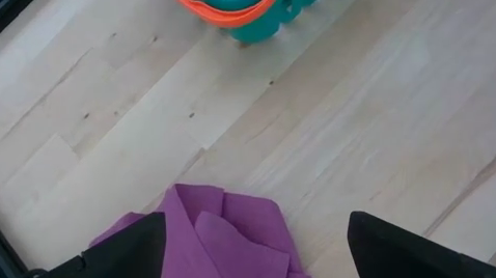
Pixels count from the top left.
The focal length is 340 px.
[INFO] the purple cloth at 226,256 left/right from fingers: Left by 0.012 m.
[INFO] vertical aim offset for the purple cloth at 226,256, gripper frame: Down by 0.087 m.
